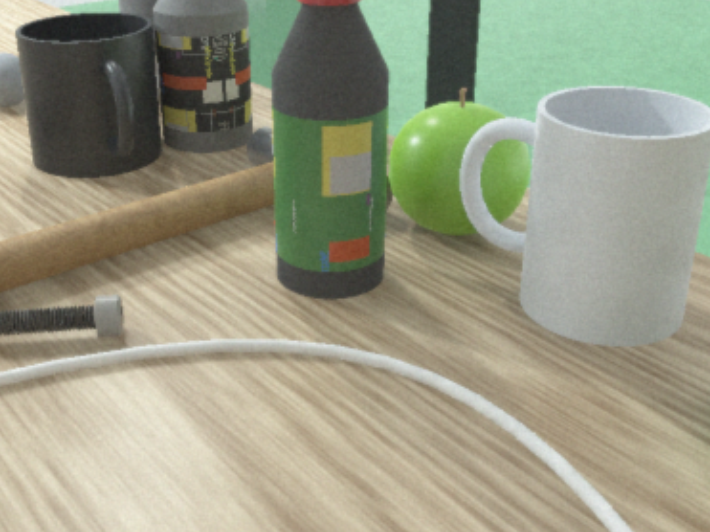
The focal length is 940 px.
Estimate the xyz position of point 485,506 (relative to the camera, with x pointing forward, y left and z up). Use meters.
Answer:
(0.333, -0.044, -0.082)

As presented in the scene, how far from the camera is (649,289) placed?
1.361 ft

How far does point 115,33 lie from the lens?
63.5 cm

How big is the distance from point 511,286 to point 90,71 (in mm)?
287

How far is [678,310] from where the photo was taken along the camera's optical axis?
0.43m

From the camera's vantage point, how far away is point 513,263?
0.50 metres

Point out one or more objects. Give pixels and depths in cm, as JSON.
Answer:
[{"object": "mug", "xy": [603, 209], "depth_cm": 39.9}, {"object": "bottle", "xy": [203, 54], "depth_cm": 60.7}, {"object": "bolt", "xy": [58, 320], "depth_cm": 41.4}]

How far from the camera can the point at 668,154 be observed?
1.267 ft

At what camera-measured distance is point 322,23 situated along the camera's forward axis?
16.13 inches

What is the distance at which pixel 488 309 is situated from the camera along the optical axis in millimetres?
454

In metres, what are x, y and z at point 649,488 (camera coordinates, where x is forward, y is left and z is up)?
(0.343, -0.102, -0.077)

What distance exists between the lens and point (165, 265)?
48.9 cm
